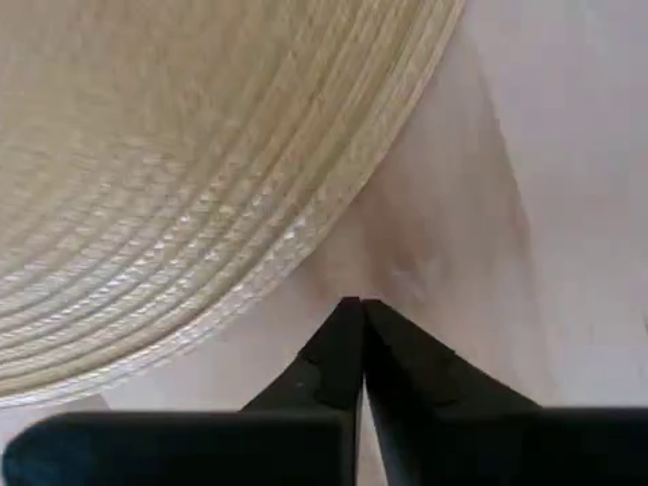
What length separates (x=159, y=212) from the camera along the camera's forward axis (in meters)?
0.11

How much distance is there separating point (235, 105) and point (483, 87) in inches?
2.16

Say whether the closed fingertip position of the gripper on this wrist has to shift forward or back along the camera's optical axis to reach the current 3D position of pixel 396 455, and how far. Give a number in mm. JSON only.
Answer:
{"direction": "back", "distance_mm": 32}

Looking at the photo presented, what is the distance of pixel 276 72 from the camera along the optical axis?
9.7 cm

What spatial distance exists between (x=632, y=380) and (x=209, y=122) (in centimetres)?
12.3

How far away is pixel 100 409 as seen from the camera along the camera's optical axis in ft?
0.44

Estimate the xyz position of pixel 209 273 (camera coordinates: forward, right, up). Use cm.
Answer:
(11.5, -3.0, -0.8)

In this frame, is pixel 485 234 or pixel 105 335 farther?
pixel 105 335

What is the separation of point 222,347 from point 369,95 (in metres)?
0.08

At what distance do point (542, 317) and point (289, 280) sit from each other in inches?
2.50

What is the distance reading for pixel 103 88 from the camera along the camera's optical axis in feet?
0.34

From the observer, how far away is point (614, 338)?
10.7 cm

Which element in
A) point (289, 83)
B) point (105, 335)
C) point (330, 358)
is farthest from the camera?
point (105, 335)

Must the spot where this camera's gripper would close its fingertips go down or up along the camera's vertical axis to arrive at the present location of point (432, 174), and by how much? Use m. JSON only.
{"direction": "up", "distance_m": 0.034}

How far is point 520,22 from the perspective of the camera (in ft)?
0.29

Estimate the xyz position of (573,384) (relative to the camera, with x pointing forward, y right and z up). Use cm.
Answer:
(11.2, 6.4, -3.7)

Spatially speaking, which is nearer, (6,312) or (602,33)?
(602,33)

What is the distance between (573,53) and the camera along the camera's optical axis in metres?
0.09

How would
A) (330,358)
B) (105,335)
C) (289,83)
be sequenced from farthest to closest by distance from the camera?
1. (105,335)
2. (289,83)
3. (330,358)

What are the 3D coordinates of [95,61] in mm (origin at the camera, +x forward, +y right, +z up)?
(102, -53, 42)

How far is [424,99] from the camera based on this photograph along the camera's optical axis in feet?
0.31

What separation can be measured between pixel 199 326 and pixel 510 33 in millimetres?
103

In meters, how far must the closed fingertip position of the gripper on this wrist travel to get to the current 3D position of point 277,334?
0.03

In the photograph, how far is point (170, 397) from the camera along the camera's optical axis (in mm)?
130

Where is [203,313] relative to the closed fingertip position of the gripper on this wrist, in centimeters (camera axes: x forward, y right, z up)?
(1.0, -4.3, 0.0)

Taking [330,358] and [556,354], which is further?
[556,354]

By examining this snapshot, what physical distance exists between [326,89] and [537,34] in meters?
0.04
